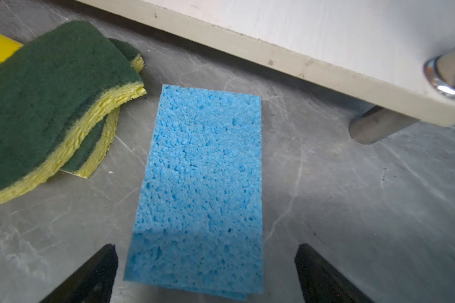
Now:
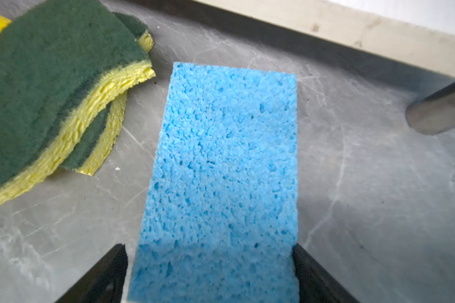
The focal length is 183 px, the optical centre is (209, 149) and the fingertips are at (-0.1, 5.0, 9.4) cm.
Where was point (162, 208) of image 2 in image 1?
[153, 203]
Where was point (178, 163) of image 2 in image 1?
[166, 166]
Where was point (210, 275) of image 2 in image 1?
[192, 255]
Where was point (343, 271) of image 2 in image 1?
[300, 254]
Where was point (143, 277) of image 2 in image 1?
[137, 260]
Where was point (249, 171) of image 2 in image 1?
[224, 171]
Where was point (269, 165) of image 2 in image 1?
[240, 166]
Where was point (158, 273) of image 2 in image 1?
[150, 256]
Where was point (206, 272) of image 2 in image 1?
[189, 254]
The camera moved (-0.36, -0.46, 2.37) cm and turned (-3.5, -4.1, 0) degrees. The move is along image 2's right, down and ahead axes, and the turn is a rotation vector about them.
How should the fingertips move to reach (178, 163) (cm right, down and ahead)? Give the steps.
Same point in image 1: (166, 166)
Lens distortion: small
Corrected for the turn = (166, 166) rotated by (3.5, 4.1, 0) degrees = (180, 155)
Disparity in y = 155 - 163 = -8 px, too small to triangulate
Depth by eye ≈ 9.6 cm
Right of the camera = (x - centre x) × depth / focal length = (178 - 209) × 9.6 / 183 = -1.6 cm
Down from the camera = (y - centre y) × depth / focal length = (163 - 149) × 9.6 / 183 = 0.7 cm
Offset = (right, down, depth) - fingertips = (-1.6, 0.7, 9.6) - (-0.1, 5.0, 9.4) = (-1.5, -4.3, 0.2) cm
Between the fingers? no
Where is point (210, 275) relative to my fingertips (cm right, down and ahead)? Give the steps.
Same point in image 1: (192, 255)
Lens distortion: small
Corrected for the turn = (192, 255) rotated by (3.5, 4.1, 0) degrees = (205, 240)
Disparity in y = 240 - 275 = -35 px
Pixels from centre = 240 - 149 = 91 px
Depth = (focal length × move down - pixels from centre × move ahead) / disparity = (183 × (-0.46) - 91 × 2.37) / (-35) = (-84.18 - 215.67) / (-35) = -299.85 / (-35) = 8.6 cm
Right of the camera ≈ 0.1 cm
Down from the camera ≈ 5.5 cm
Offset = (right, down, depth) - fingertips = (0.1, 5.5, 8.6) - (-0.1, 5.0, 9.4) = (0.2, 0.5, -0.8) cm
Between the fingers? yes
